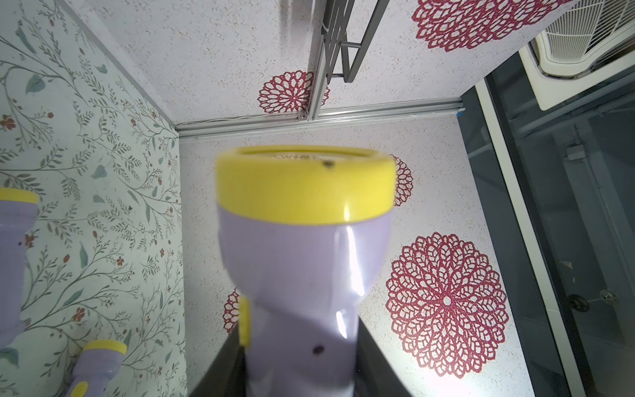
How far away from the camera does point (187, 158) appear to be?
2.252 feet

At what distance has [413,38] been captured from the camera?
1.620 ft

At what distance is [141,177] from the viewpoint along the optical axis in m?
0.429

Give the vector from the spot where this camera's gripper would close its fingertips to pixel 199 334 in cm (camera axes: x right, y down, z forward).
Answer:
(-27.9, 29.9, 50.7)

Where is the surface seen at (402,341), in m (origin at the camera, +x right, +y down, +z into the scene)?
(0.294, 0.397, 0.651)

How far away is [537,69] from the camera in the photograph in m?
1.522

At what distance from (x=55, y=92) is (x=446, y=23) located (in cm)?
67.9

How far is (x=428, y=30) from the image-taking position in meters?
0.481

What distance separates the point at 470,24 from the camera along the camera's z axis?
18.91 inches

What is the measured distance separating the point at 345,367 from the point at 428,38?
63.9 cm

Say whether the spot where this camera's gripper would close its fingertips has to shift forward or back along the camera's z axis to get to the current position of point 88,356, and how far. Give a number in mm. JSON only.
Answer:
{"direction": "forward", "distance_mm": 159}

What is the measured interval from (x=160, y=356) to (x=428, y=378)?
69.9 centimetres

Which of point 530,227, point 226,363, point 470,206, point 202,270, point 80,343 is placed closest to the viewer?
point 226,363

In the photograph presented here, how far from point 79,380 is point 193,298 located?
38.6 cm

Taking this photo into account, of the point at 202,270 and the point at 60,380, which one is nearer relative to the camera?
the point at 60,380

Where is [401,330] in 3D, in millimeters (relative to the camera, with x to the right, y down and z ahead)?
(291, 369, 657)

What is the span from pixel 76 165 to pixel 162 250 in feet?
0.764

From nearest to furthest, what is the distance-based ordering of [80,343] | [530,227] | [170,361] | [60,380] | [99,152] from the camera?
[60,380] → [80,343] → [99,152] → [170,361] → [530,227]

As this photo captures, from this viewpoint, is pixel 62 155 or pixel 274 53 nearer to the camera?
pixel 62 155

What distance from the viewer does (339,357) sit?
0.066m

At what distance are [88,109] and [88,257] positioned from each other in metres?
0.198

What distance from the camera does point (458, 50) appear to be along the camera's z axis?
1.804 feet

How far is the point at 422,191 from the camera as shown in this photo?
73.8 cm

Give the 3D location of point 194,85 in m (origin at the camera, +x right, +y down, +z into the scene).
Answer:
(-0.260, -0.252, 0.540)

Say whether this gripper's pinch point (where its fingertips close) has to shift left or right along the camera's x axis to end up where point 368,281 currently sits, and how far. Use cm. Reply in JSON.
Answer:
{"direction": "right", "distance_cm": 1.9}

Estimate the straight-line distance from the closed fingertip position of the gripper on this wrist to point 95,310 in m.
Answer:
0.347

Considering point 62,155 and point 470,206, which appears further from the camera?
point 470,206
